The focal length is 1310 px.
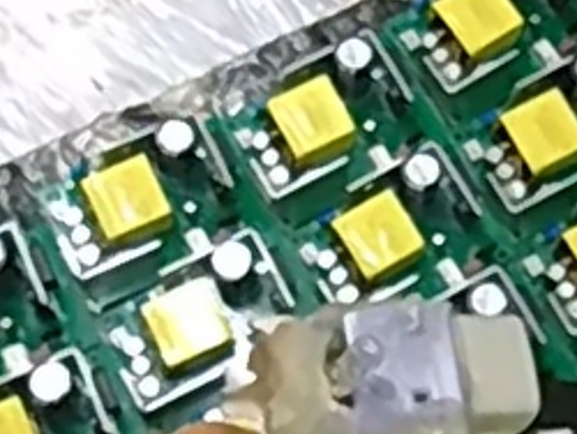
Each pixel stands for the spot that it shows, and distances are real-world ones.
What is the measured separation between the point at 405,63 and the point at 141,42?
18.8 centimetres

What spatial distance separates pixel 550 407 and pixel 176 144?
0.19 m

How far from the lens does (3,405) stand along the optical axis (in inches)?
20.52

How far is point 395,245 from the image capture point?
53.8 centimetres

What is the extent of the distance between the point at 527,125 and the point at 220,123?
132 mm

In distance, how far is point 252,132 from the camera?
56.1 centimetres

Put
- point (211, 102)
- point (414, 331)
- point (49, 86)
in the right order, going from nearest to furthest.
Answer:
point (414, 331)
point (211, 102)
point (49, 86)

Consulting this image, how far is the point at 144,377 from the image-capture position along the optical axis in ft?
1.73

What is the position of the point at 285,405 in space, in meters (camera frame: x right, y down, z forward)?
(-0.001, 0.055, 0.387)

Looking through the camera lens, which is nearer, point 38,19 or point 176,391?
point 176,391

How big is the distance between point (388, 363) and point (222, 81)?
0.726 feet

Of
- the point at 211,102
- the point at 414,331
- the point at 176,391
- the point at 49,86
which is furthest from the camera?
the point at 49,86

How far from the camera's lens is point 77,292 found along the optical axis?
55.3 centimetres

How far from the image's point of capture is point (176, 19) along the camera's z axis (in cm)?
71.8

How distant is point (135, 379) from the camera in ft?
1.73

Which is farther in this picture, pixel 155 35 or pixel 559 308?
pixel 155 35

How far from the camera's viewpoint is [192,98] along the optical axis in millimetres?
577

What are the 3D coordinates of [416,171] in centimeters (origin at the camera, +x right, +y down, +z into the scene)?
(5.2, -1.8, 53.4)

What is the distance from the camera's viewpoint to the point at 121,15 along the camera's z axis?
71.8cm

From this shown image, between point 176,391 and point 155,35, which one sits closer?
point 176,391

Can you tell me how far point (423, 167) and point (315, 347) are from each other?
16.0 centimetres

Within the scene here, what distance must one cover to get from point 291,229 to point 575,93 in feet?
0.44

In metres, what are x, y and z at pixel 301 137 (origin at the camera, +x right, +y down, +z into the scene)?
(0.005, -0.033, 0.549)
